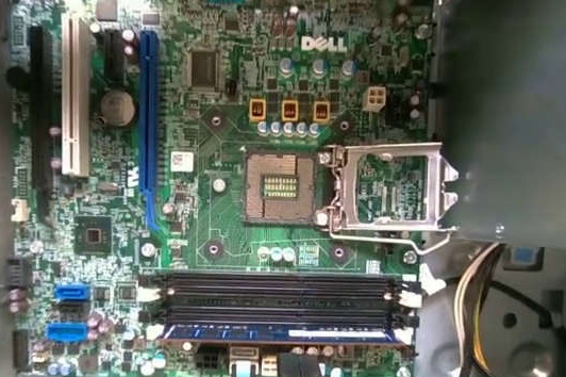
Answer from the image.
### Looking at the open processor socket @ (277, 185), how wide is it?
Around 4.0 centimetres

### distance camera the white latches @ (412, 298)
Around 23.8 centimetres

### depth of the open processor socket @ (277, 185)
Around 24.7 centimetres

